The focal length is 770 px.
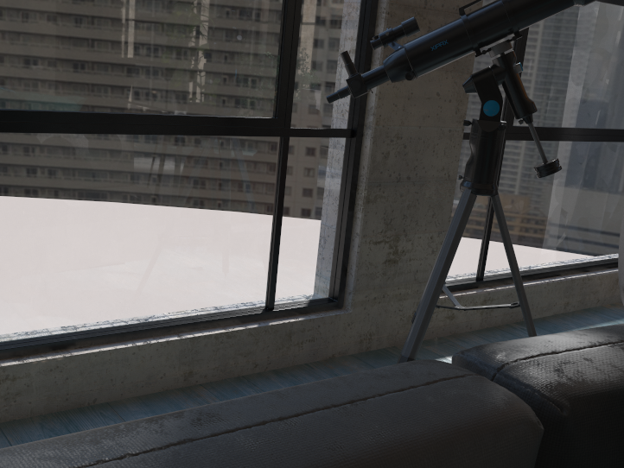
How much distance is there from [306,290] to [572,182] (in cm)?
152

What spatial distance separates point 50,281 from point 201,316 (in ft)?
1.74

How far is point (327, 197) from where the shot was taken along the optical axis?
2693mm

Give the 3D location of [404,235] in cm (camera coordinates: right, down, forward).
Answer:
(34, 1, 286)

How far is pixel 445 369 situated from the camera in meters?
0.97

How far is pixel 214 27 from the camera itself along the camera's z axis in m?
2.27

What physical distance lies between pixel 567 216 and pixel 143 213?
2133mm

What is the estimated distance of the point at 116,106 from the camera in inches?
84.4

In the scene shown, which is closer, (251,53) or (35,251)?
(35,251)

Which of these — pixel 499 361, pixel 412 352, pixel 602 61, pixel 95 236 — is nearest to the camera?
pixel 499 361

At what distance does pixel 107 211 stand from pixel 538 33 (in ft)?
6.33

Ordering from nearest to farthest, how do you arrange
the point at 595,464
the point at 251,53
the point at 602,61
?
the point at 595,464, the point at 251,53, the point at 602,61

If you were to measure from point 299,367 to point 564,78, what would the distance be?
1.72 meters

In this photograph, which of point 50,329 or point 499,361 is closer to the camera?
point 499,361

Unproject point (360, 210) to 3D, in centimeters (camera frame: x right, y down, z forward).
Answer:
(17, -8, 272)

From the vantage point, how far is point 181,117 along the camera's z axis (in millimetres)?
2265

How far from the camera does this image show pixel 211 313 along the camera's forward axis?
2.51 m

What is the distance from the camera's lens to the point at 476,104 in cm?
304

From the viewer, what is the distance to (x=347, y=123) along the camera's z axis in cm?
267

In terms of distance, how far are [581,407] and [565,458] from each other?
7 centimetres

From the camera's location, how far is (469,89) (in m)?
2.07

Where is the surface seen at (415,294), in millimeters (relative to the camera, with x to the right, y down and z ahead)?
(399, 233, 2982)
